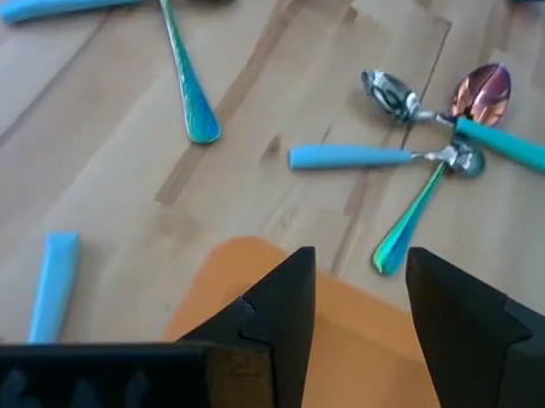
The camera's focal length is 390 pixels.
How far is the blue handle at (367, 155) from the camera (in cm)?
28.4
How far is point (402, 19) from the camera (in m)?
0.339
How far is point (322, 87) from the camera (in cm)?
29.3
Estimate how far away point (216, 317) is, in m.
0.067
